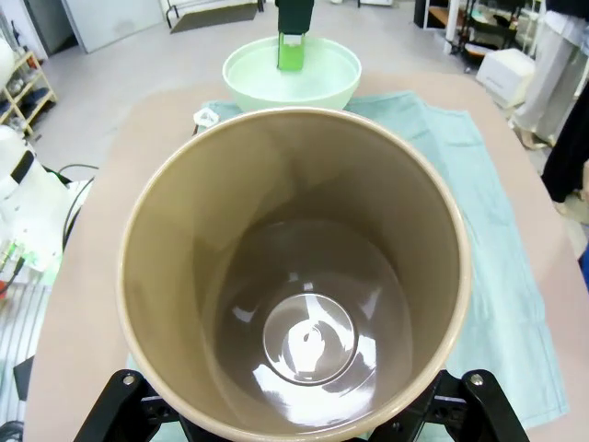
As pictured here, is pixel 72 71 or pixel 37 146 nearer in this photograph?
pixel 37 146

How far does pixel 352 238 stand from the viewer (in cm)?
15.9

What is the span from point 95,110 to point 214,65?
985 mm

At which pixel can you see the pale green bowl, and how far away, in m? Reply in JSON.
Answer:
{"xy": [292, 75], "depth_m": 0.296}

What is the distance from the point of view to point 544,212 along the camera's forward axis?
0.320m

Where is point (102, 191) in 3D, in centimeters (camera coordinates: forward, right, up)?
(38.8, -26.0, 5.0)

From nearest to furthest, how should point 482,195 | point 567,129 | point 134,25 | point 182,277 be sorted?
1. point 182,277
2. point 482,195
3. point 567,129
4. point 134,25

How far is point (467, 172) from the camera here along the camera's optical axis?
35.8 centimetres

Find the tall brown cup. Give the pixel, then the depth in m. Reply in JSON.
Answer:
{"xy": [294, 277], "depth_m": 0.172}

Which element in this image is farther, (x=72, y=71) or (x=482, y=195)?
(x=72, y=71)

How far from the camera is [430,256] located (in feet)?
0.372

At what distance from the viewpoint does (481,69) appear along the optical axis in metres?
1.769

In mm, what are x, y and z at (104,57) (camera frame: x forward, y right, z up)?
(2735, -2020, 1777)

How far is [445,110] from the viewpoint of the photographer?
429 mm

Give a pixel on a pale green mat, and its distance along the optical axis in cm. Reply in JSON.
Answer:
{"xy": [497, 277], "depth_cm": 28.0}

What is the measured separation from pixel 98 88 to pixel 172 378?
3029 millimetres

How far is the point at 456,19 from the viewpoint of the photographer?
1.999 metres

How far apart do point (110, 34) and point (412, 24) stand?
321.0 centimetres

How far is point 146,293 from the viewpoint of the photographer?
0.346 ft

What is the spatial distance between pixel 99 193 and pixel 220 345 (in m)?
0.345
